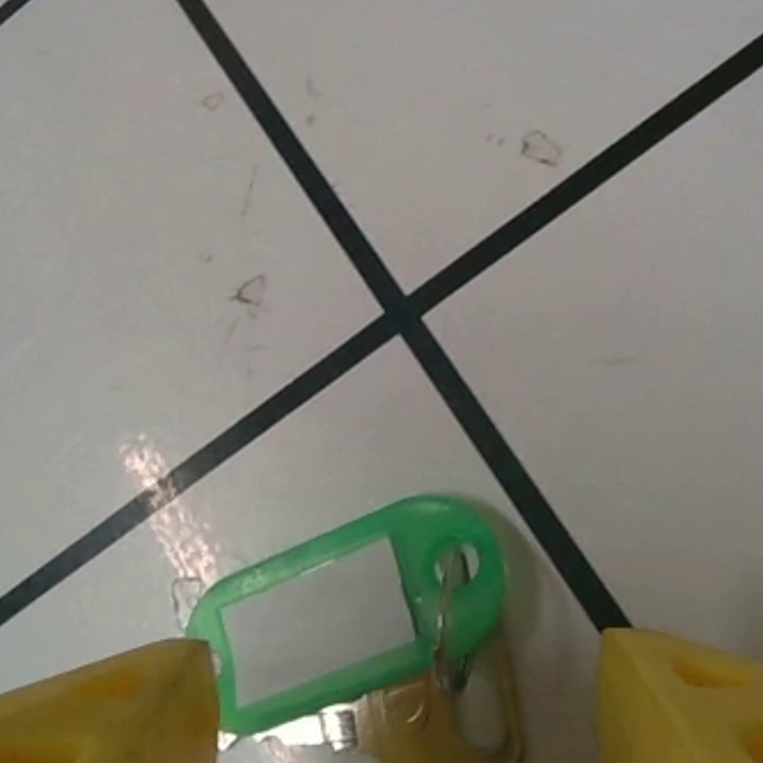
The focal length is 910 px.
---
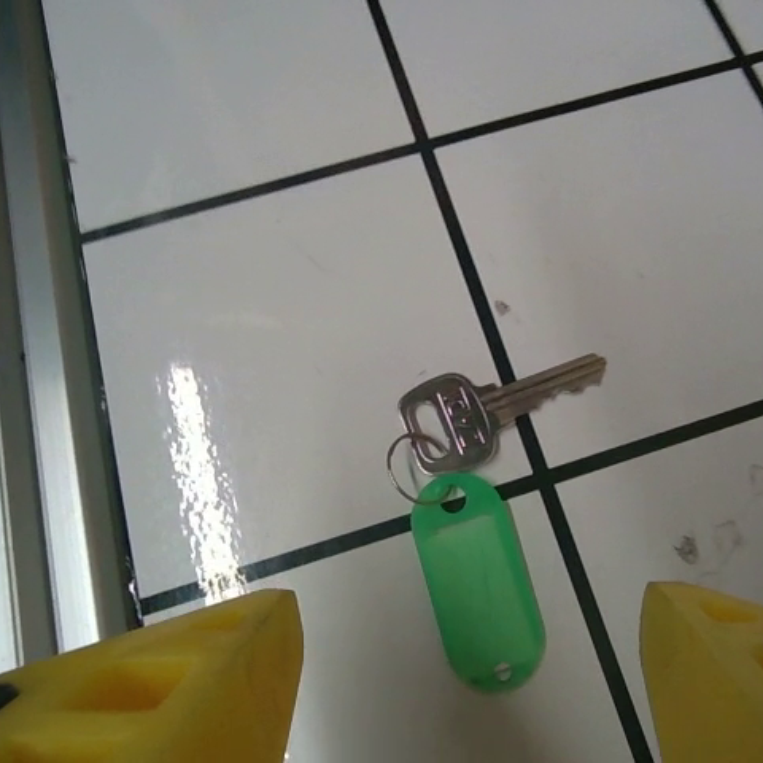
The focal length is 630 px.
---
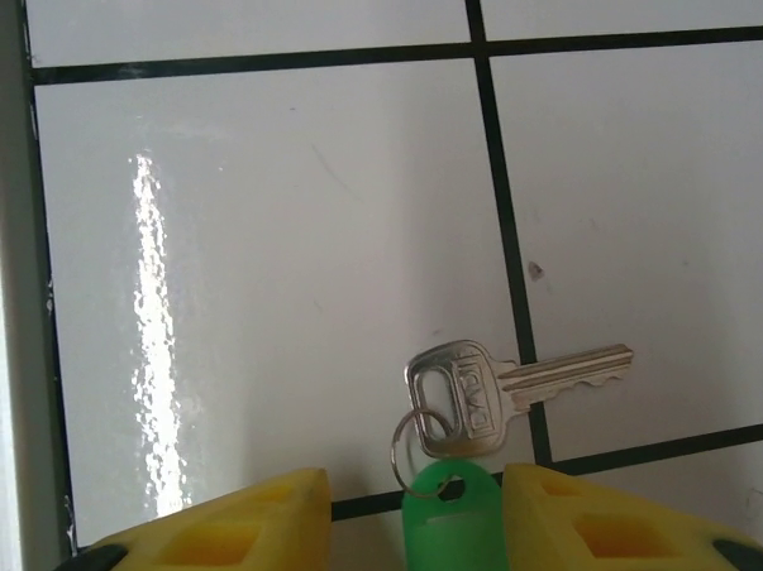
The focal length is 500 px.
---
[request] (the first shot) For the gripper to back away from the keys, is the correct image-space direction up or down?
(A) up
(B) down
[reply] (A)
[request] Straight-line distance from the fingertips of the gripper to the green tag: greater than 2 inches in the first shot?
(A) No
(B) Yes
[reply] (A)
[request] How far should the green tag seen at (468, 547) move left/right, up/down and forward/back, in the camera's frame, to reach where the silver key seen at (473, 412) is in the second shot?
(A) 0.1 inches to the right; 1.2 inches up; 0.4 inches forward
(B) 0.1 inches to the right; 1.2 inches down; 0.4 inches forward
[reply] (A)
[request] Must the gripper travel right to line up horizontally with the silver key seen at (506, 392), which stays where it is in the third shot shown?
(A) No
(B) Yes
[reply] (B)
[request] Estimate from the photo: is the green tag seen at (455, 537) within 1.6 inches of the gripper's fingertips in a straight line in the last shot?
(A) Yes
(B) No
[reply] (A)
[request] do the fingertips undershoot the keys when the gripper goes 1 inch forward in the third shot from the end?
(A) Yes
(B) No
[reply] (B)
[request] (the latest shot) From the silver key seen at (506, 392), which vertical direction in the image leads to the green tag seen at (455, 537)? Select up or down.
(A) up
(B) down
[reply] (B)
